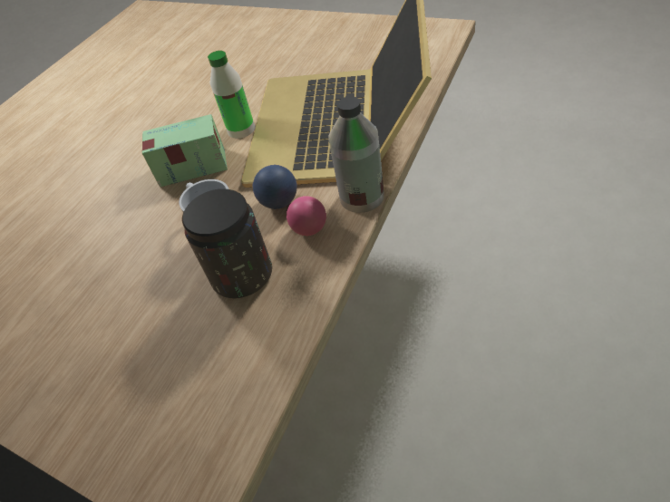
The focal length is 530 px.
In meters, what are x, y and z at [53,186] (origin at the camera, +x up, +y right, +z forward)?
(0.114, -0.494, 0.939)

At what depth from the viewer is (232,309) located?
707mm

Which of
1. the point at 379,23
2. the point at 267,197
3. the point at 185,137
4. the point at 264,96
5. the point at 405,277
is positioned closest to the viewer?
the point at 267,197

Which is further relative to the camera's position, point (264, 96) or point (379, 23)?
point (379, 23)

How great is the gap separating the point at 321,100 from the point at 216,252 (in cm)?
45.1

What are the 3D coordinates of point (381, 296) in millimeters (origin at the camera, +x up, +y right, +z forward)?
(-128, 130, 1497)

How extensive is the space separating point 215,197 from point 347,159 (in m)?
0.18

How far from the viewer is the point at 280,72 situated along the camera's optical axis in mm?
1082

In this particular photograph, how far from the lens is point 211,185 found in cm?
76.4

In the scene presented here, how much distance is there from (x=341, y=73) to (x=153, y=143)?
38.8cm

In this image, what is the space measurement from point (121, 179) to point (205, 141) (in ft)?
0.61

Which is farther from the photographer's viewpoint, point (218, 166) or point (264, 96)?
point (264, 96)

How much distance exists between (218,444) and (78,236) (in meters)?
0.45

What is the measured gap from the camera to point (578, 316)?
4.488 ft

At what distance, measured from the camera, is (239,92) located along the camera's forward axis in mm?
898

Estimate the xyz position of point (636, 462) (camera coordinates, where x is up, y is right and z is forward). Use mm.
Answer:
(-447, 636, 1127)

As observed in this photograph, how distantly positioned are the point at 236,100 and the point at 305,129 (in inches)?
5.00

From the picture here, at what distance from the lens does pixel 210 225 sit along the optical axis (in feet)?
2.07

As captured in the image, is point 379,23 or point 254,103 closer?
point 254,103

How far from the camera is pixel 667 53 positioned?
2.05 m

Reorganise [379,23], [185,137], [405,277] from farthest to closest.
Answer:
1. [405,277]
2. [379,23]
3. [185,137]

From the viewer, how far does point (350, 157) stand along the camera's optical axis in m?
0.71

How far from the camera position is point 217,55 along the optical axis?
33.81 inches
